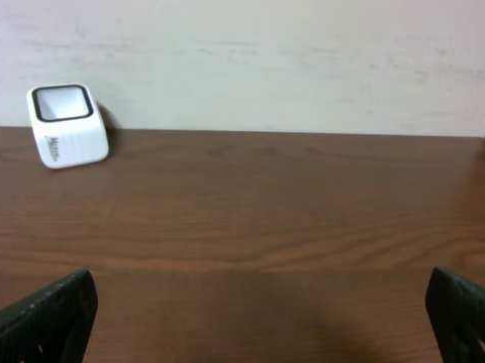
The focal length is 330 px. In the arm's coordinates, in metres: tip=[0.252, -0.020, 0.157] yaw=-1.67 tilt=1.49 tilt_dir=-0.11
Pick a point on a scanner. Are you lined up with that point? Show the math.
Scanner: pixel (68, 125)
Going straight down, the gripper lands: below the picture
Gap right in the picture ≈ -0.256 m
Gap up in the picture ≈ 0.356 m
Picture right, in the arm's axes = (cos(yaw), sin(yaw)) = (cos(-1.67), sin(-1.67)) = (-0.099, -0.995)
Picture up, in the arm's axes = (-sin(yaw), cos(yaw)) = (0.995, -0.099)
Move = gap right * picture right + gap up * picture up = -0.256 * (-0.099, -0.995) + 0.356 * (0.995, -0.099) = (0.380, 0.219) m
New position = tip + move = (0.252, -0.020) + (0.380, 0.219) = (0.632, 0.199) m
Distance to move = sqrt(0.380^2 + 0.219^2) = 0.439 m
Lined up (within 0.02 m)? 0.439 >= 0.02, so no
